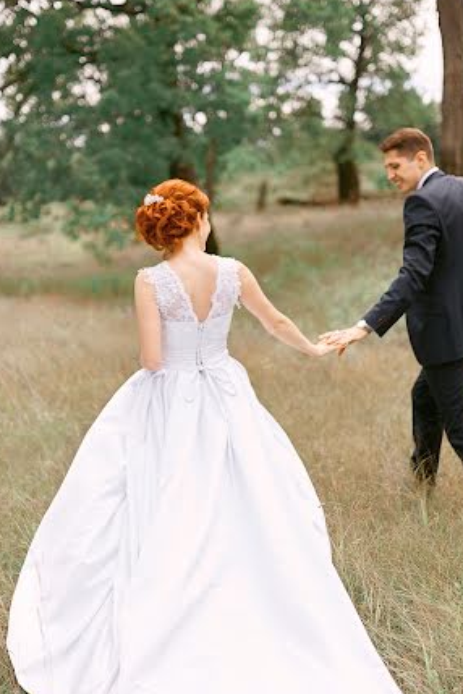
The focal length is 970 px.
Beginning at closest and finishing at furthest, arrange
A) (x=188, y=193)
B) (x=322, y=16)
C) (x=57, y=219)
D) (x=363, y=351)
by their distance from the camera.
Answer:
(x=188, y=193)
(x=363, y=351)
(x=322, y=16)
(x=57, y=219)

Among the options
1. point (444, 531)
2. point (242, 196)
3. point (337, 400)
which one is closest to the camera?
point (444, 531)

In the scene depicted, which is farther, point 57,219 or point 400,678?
point 57,219

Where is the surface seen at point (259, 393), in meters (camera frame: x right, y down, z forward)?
(0.24, 0.40, 8.32)

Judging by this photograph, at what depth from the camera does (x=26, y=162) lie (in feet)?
59.3

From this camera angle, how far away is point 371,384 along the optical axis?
858cm

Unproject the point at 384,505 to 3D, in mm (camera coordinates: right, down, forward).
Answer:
(881, 913, 5631)

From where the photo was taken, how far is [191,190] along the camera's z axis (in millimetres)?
3984

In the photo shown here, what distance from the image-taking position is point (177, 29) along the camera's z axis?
1519 centimetres

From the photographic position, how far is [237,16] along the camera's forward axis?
53.8 feet

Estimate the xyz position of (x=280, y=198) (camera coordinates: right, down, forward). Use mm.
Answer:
(1633, -4924, 31963)

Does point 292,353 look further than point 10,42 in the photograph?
No

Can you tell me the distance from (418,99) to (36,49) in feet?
41.6

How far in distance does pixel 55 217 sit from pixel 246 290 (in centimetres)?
1522

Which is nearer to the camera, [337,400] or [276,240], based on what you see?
[337,400]

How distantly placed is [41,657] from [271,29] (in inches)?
623

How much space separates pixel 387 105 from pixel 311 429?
2039 centimetres

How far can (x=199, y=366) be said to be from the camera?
417 cm

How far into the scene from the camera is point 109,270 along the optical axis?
68.7 feet

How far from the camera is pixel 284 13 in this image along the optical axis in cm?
1675

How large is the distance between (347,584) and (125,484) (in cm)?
129

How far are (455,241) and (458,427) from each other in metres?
1.00

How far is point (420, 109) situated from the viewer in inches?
1017
